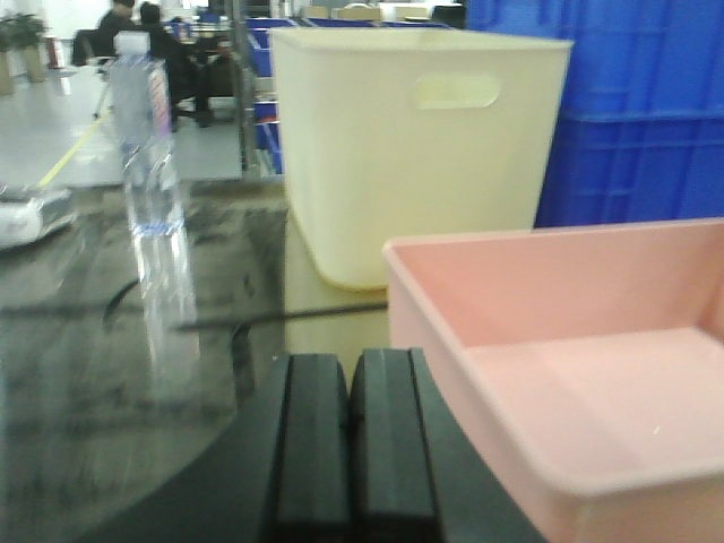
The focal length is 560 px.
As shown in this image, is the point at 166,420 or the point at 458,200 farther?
the point at 458,200

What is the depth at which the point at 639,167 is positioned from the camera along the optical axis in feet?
1.898

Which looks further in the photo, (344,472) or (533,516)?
(533,516)

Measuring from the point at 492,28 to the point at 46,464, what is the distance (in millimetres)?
629

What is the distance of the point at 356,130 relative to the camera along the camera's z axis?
1.532 ft

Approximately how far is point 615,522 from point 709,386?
0.260 m

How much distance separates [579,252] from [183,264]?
1.282ft

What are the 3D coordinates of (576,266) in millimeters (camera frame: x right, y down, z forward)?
(178, 15, 441)

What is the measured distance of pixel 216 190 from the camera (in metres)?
0.826

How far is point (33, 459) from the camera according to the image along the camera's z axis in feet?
1.107

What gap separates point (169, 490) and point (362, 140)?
0.420 meters

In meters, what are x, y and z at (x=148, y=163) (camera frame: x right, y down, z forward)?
(-0.228, -0.095, 0.634)

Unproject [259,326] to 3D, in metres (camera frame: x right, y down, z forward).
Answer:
(-0.079, 0.069, 0.485)

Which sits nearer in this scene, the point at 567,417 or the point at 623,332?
the point at 567,417

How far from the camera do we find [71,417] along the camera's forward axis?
0.371 meters

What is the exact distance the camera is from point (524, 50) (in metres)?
0.466

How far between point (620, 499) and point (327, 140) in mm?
351

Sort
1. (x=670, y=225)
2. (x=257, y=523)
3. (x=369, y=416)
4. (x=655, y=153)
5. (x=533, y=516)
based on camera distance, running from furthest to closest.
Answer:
(x=655, y=153), (x=670, y=225), (x=533, y=516), (x=369, y=416), (x=257, y=523)

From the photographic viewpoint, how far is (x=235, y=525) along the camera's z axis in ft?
0.210

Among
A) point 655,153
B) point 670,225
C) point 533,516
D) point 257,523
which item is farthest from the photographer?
point 655,153

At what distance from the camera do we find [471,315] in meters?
0.434

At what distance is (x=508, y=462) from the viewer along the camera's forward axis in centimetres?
23.3

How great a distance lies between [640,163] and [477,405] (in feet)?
1.412
